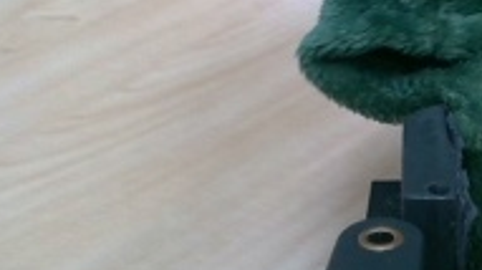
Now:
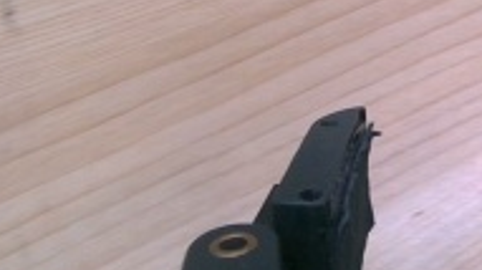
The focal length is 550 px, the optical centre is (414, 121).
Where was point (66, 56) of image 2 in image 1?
out of view
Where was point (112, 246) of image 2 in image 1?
out of view
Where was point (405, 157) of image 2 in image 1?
out of view
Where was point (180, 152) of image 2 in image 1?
out of view
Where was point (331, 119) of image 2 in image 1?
on the gripper
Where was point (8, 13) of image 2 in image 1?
out of view
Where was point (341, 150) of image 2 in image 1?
on the gripper
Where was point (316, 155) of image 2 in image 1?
on the gripper
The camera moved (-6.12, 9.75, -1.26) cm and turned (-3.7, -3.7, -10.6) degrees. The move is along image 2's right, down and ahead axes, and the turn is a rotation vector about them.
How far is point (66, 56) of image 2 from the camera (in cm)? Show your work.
Same point in image 1: out of view, so can't triangulate
Depth by eye ≈ 17.2 cm
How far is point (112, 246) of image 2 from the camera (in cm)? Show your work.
Same point in image 1: out of view, so can't triangulate
Depth by eye ≈ 14.7 cm
